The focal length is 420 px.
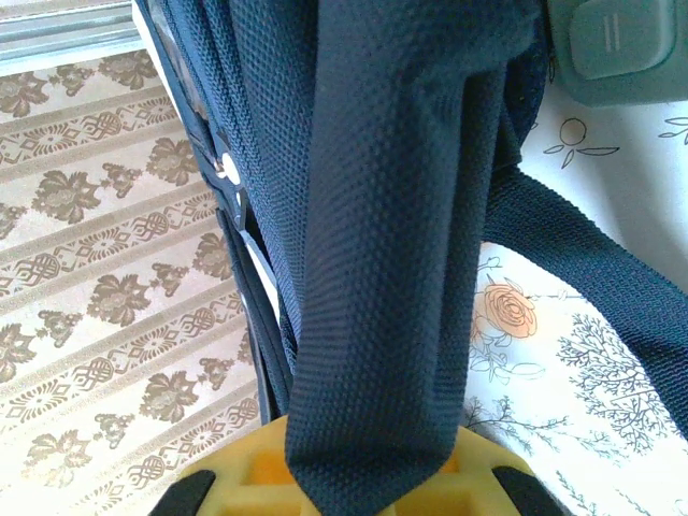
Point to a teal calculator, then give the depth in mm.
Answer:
(624, 43), 102 mm

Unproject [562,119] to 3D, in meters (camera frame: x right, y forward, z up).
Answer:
(0.065, 0.126, 0.042)

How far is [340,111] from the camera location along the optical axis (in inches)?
2.04

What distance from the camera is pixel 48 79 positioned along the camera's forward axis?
0.514m

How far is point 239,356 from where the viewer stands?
0.580 metres

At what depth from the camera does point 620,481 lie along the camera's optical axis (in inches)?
6.63

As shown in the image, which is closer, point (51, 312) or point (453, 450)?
point (453, 450)

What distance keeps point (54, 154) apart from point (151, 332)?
0.819 feet

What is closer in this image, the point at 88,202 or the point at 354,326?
the point at 354,326

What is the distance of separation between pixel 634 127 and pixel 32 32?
24.43 inches

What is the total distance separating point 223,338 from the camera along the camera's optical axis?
1.881 ft

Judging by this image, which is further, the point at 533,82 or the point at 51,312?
the point at 51,312

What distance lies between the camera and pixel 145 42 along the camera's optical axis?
0.531 metres

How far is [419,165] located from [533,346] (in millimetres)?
153

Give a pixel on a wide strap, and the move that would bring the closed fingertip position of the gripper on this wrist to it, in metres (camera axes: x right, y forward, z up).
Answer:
(397, 215), offset (0.005, -0.042, 0.041)

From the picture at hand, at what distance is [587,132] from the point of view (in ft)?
0.398

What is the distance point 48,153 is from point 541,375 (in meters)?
0.584

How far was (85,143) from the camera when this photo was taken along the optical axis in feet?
1.724

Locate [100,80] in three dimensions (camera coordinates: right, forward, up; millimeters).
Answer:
(-320, 539, 231)
